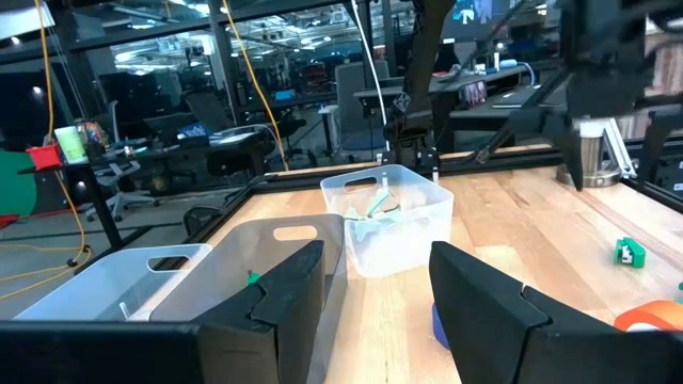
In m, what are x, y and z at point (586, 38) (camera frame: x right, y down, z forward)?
(0.232, -0.150, 0.327)

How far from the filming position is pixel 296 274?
8.1 cm

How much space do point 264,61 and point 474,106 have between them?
2751 mm

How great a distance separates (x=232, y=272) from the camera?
1.399 feet

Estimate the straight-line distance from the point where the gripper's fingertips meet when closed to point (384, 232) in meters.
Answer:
0.314

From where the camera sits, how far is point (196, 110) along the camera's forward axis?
2.423 meters

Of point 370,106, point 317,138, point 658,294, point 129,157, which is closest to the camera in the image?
point 658,294

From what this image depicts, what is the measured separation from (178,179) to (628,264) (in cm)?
394.6

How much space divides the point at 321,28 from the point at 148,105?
2.001m

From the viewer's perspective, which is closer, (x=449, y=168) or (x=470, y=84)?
(x=449, y=168)

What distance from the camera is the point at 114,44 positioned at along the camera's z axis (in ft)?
11.430

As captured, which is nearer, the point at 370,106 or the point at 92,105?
the point at 370,106

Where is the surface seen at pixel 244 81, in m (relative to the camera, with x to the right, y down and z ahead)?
(-0.986, -1.128, 3.409)

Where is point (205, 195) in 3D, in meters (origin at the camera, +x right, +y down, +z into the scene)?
(-1.468, 0.002, 3.639)

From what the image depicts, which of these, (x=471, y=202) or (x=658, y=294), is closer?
(x=658, y=294)

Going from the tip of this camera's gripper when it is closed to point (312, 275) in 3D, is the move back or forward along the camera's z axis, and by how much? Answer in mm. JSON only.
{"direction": "back", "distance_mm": 25}

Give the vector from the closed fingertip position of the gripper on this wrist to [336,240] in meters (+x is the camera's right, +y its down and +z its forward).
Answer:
(-0.020, 0.039, 0.339)

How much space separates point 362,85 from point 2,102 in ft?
11.604

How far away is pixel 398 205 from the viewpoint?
629mm

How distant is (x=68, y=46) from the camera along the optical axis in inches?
135.54

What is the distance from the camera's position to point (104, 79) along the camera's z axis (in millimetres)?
3527

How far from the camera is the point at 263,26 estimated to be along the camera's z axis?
3.399 metres

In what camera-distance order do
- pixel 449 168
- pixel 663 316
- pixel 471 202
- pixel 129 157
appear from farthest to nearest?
pixel 129 157 → pixel 449 168 → pixel 471 202 → pixel 663 316

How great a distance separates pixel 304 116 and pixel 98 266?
124.35 inches

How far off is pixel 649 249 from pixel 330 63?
3.445 metres

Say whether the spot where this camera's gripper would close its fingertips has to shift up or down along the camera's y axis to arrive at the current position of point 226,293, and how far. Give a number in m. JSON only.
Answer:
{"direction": "down", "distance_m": 0.097}

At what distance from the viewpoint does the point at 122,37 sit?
11.391 ft
